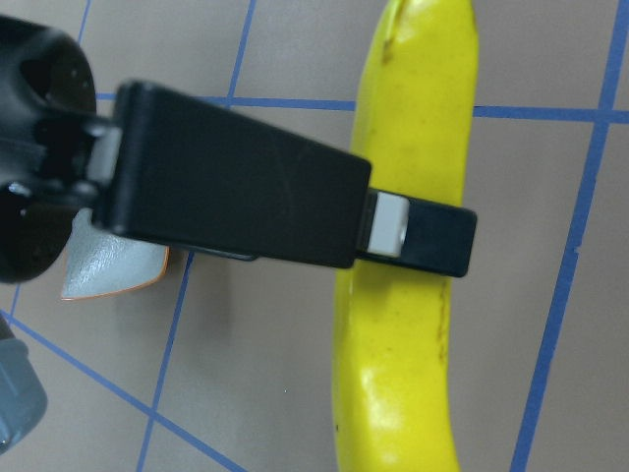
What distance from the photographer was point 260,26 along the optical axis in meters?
0.551

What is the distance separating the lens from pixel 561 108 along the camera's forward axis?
35.8 cm

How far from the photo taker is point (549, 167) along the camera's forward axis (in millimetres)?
356

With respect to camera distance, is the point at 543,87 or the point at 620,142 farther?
the point at 543,87

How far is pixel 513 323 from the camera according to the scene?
356mm

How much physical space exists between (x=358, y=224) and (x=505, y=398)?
0.298 metres

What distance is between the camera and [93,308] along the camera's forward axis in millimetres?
656

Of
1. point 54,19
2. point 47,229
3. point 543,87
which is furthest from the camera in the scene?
point 54,19

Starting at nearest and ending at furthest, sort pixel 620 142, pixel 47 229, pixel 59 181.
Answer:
pixel 59 181 → pixel 47 229 → pixel 620 142

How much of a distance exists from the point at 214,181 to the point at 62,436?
0.719 m

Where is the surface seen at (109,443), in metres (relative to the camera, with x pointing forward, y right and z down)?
(0.596, -0.270, 0.276)

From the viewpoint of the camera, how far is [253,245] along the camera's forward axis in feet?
0.345

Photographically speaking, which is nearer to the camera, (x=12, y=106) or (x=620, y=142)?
(x=12, y=106)

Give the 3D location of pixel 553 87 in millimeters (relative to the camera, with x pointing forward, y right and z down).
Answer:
(363, 192, -118)

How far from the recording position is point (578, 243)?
33.9 cm

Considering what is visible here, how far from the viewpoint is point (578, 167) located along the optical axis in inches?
13.62

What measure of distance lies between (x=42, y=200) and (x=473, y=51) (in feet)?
0.451

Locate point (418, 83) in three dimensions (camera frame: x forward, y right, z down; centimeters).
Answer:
(15.2, 3.5, -5.1)

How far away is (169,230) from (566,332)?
1.085 ft

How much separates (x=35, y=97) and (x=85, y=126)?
0.018 meters

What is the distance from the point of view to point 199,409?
52.0 centimetres

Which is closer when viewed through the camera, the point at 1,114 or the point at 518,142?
the point at 1,114

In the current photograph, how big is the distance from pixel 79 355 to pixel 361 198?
0.673 m
